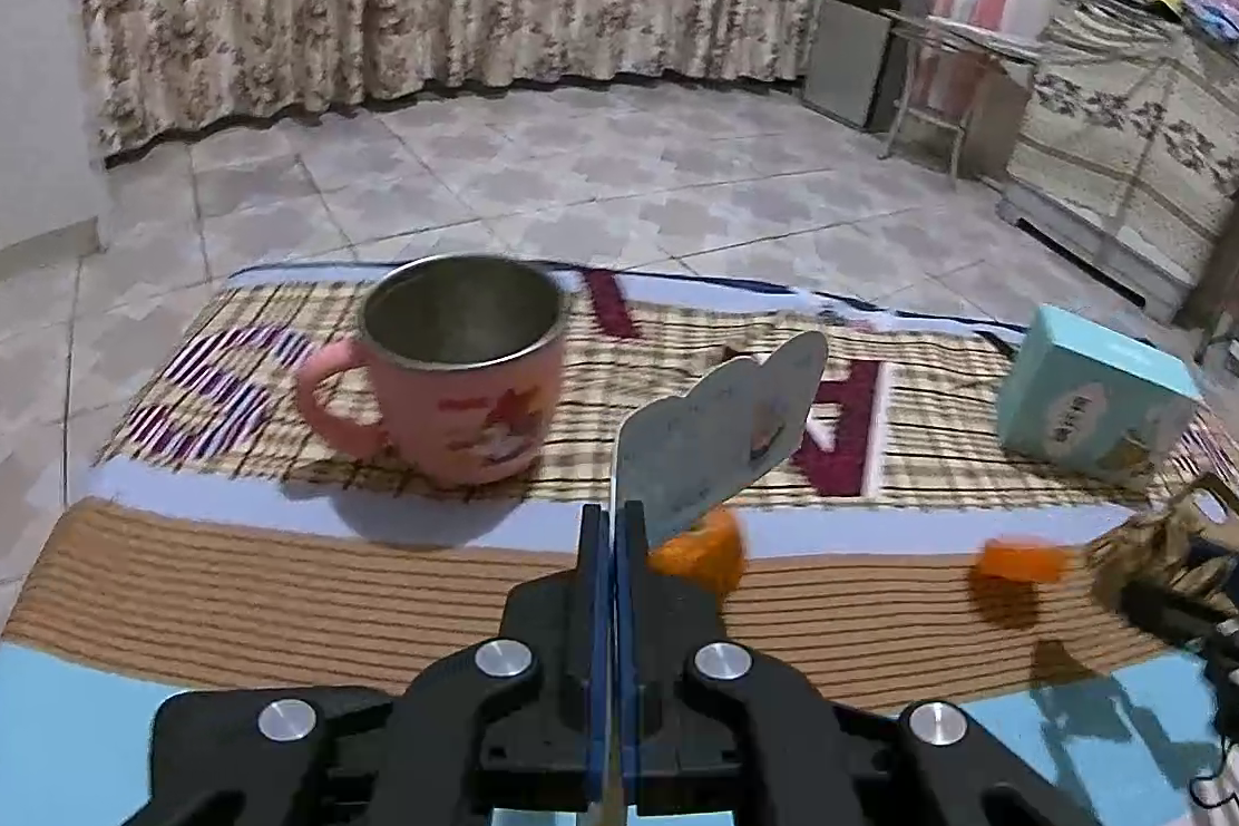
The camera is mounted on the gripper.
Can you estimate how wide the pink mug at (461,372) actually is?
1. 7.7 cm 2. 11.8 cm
1

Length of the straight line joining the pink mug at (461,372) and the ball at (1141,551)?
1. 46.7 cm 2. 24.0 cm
2

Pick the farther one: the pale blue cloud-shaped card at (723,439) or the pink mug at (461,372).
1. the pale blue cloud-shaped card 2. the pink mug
2

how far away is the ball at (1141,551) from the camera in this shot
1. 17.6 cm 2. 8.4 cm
1

